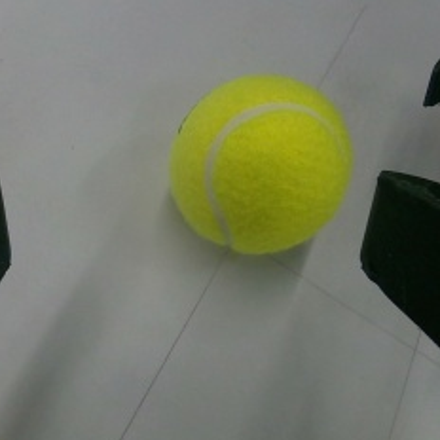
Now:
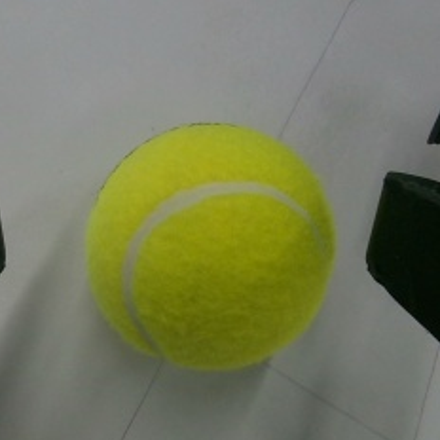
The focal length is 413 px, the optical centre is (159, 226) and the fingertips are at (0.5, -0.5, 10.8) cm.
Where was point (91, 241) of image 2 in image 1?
[178, 151]
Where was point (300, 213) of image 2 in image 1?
[327, 126]
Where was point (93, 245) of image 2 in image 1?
[181, 153]
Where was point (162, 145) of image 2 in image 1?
[230, 84]
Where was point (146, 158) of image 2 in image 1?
[219, 93]
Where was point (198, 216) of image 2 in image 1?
[259, 122]
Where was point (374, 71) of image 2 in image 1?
[383, 61]
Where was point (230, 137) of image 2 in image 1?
[278, 78]
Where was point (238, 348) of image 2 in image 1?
[284, 217]
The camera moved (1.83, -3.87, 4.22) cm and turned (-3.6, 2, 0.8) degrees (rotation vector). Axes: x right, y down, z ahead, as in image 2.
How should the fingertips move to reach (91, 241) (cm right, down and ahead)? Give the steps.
In image 1: (178, 151)
Lens distortion: small
Corrected for the turn = (178, 151) rotated by (3.6, -2, -0.8) degrees = (162, 124)
Shift in y = 124 - 241 = -117 px
Pixels from centre = 124 - 226 = -102 px
Depth = (focal length * move down - pixels from centre * move ahead) / shift = (413 * (-3.87) - (-102) * 4.22) / (-117) = (-1598.31 - (-430.44)) / (-117) = -1167.87 / (-117) = 10.0 cm
Right of the camera = (x - centre x) * depth / focal length = (91 - 159) * 10.0 / 413 = -1.6 cm
Down from the camera = (y - centre y) * depth / focal length = (241 - 226) * 10.0 / 413 = 0.4 cm
From the fingertips = (right, down, depth) - fingertips = (-1.6, 0.4, 10.0) - (0.5, -0.5, 10.8) = (-2.1, 0.9, -0.8) cm
Would the fingertips close on that exact spot? maybe
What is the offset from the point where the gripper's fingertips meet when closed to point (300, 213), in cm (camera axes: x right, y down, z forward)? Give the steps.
In image 1: (327, 126)
Lens distortion: small
Corrected for the turn = (327, 126) rotated by (3.6, -2, -0.8) degrees = (312, 97)
Shift in y = 97 - 213 = -116 px
Pixels from centre = 97 - 226 = -129 px
Depth = (focal length * move down - pixels from centre * move ahead) / shift = (413 * (-3.87) - (-129) * 4.22) / (-116) = (-1598.31 - (-544.38)) / (-116) = -1053.93 / (-116) = 9.1 cm
Right of the camera = (x - centre x) * depth / focal length = (300 - 159) * 9.1 / 413 = 3.1 cm
Down from the camera = (y - centre y) * depth / focal length = (213 - 226) * 9.1 / 413 = -0.3 cm
From the fingertips = (right, down, depth) - fingertips = (3.1, -0.3, 9.1) - (0.5, -0.5, 10.8) = (2.6, 0.2, -1.7) cm
Would the fingertips close on that exact spot? maybe
